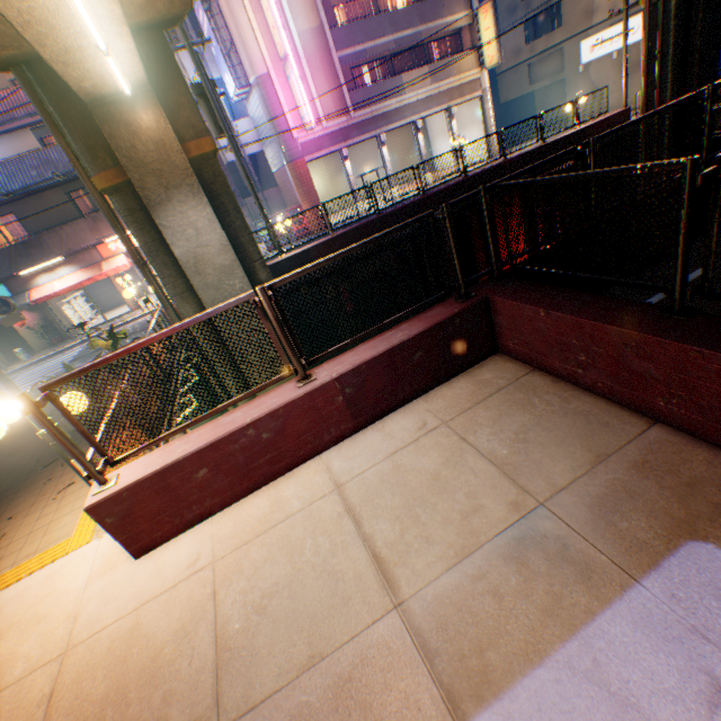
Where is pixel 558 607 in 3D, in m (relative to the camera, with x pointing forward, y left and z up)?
(2.51, -1.38, -1.72)

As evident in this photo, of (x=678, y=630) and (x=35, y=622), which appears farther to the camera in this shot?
(x=35, y=622)

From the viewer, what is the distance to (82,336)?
2120 cm

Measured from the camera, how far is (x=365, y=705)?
2412mm

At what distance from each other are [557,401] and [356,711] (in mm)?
3427

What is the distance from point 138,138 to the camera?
9039 millimetres

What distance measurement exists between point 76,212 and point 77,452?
22174 mm

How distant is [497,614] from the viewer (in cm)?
260

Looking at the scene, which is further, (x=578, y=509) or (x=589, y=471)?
(x=589, y=471)

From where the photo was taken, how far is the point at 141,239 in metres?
10.1

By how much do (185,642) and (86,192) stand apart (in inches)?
975

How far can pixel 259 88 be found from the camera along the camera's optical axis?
20.9 meters

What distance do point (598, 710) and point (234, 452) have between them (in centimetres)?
372

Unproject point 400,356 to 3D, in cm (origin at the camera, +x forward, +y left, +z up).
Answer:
(473, -52, 5)

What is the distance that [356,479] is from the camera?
13.7 ft

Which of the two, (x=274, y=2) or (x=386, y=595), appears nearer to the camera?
(x=386, y=595)

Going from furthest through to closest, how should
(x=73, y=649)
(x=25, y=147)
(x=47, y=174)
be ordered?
1. (x=25, y=147)
2. (x=47, y=174)
3. (x=73, y=649)

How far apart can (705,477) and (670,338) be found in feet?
3.77

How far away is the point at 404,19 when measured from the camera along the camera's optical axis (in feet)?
72.7

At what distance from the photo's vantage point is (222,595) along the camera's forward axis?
3473 millimetres

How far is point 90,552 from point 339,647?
150 inches

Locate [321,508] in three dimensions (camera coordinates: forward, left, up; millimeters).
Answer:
(3969, 428, -1631)

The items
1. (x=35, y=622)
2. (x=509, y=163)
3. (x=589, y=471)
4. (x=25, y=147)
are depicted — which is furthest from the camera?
(x=25, y=147)
